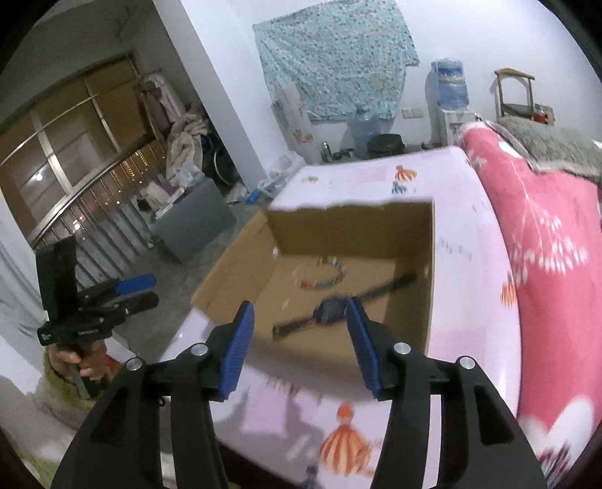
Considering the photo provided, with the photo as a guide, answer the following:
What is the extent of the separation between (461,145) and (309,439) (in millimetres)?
789

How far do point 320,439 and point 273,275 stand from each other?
0.998 ft

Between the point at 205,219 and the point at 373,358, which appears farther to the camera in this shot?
the point at 205,219

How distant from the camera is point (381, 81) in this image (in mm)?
1391

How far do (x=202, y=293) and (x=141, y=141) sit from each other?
264.4 cm

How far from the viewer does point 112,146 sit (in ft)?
5.723

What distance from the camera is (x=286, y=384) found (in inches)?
10.76

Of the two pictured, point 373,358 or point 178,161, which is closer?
point 373,358

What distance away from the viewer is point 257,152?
5.625 feet

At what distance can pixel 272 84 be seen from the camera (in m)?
1.701

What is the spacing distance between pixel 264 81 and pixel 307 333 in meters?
2.134

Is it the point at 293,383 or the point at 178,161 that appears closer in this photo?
the point at 293,383

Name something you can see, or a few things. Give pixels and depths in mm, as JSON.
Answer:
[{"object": "wall cloth", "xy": [335, 56], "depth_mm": 1362}]

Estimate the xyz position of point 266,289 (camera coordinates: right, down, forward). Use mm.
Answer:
(-58, 74, 419)

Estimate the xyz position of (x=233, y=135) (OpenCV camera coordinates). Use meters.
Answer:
(-0.514, -0.899, 1.633)

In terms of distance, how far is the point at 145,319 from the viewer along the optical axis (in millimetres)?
1265

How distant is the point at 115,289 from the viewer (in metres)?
0.228

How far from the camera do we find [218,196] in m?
1.586
